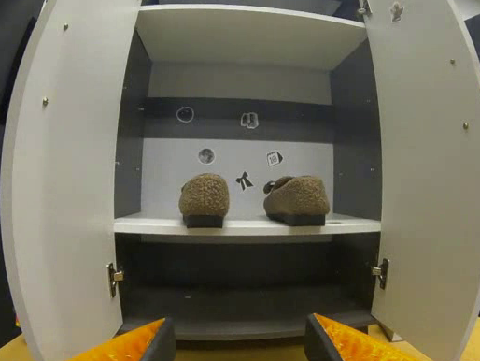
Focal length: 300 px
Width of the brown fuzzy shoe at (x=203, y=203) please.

It measures about 7.3 cm.

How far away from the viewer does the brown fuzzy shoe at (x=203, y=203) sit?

Close to 41.3 cm.

